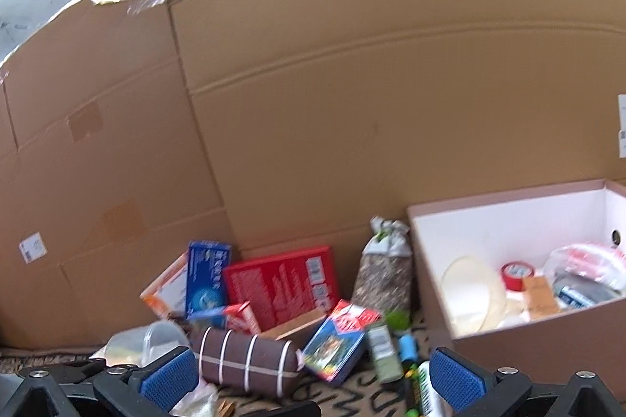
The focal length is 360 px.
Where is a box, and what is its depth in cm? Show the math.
Position in the image: (290, 284)
Edge pixels: (232, 300), (336, 278)
Apparent size = sqrt((336 - 232)^2 + (300 - 278)^2) = 106 px
Physical size: about 13.9 cm
Distance = focal length * physical size / apparent size = 360 * 13.9 / 106 = 47.2 cm
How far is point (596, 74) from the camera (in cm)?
31.9
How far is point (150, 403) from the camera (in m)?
0.07
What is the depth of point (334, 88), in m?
0.38
